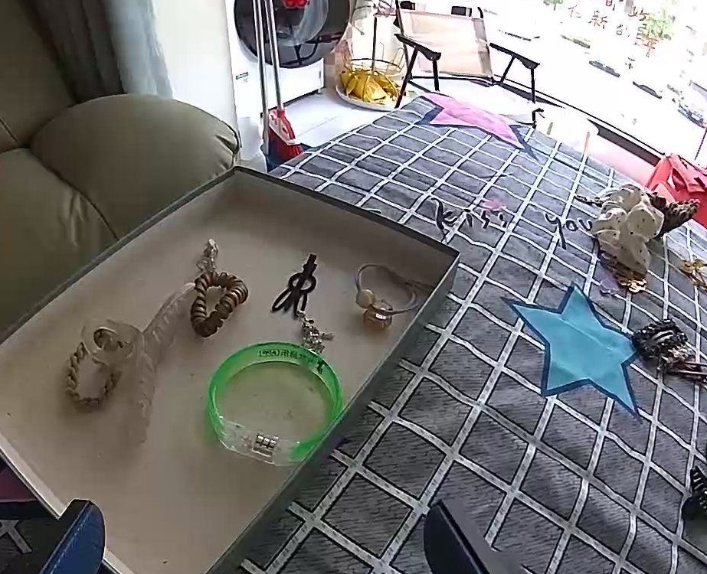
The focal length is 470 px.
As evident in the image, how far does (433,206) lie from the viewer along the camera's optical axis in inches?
17.25

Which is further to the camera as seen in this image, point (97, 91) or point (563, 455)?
point (97, 91)

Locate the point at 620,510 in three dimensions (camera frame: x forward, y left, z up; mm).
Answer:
(236, -174, -124)

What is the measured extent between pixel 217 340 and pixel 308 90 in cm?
199.6

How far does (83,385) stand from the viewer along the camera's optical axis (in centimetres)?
25.7

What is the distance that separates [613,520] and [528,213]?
30.9cm

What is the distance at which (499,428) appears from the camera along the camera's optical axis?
0.272 meters

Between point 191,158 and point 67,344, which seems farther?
point 191,158

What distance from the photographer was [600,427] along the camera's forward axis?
0.281m

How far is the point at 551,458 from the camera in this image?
26.1cm

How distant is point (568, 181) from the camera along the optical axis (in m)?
0.540

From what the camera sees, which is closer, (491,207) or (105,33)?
(491,207)

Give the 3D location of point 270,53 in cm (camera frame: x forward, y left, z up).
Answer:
(126.9, 20.9, 70.6)

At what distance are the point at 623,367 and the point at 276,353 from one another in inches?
10.40

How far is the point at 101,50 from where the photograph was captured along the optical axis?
83.3 centimetres

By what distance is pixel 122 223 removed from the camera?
566mm

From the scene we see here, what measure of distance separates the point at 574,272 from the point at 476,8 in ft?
5.714

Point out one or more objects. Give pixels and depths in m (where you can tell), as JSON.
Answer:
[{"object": "black clip", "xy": [298, 288], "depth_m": 0.332}, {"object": "braided bracelet", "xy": [91, 376]}, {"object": "cream scrunchie", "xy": [631, 227], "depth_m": 0.407}, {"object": "checked tablecloth", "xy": [428, 549]}, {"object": "green bangle", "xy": [275, 399]}, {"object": "brown bead bracelet", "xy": [217, 304]}]
